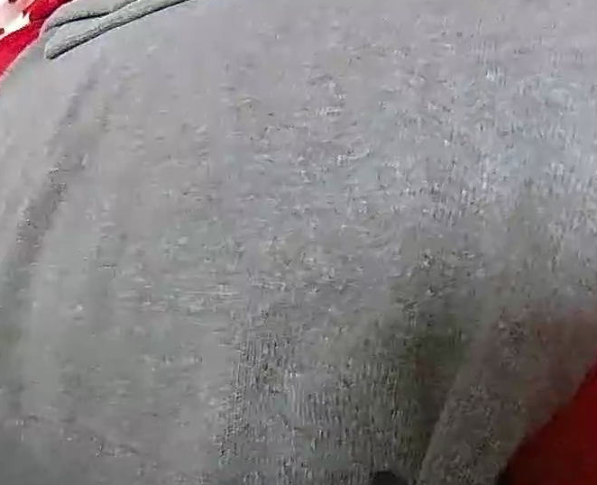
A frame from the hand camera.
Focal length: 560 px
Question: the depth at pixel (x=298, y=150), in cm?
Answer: Somewhere near 15.6 centimeters.

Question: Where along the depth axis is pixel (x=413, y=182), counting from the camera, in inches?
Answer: About 5.2 inches from the camera.

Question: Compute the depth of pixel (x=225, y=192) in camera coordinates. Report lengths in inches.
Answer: The depth is 6.3 inches.

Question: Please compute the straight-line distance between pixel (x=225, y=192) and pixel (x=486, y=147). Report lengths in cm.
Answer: Just about 7.4 centimeters.

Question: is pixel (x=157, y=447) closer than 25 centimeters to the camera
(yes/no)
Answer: yes

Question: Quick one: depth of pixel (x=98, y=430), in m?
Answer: That's 0.144 meters.

